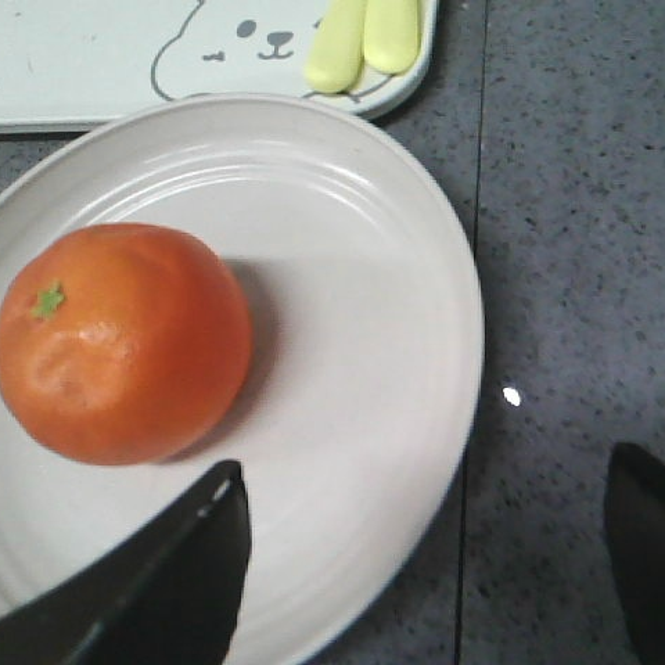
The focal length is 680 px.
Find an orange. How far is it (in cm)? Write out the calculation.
Pixel: (125, 331)
Edge pixels: (123, 223), (123, 463)
Span in pixels = 463 − 223 = 240 px
True span ≈ 6.8 cm
Depth = focal length × true span / span in pixels = 680 × 6.8 / 240 = 19.3 cm
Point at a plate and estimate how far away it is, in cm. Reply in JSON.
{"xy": [344, 243], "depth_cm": 24.0}
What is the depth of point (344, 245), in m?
0.240
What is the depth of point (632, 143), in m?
0.241
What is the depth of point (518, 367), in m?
0.211
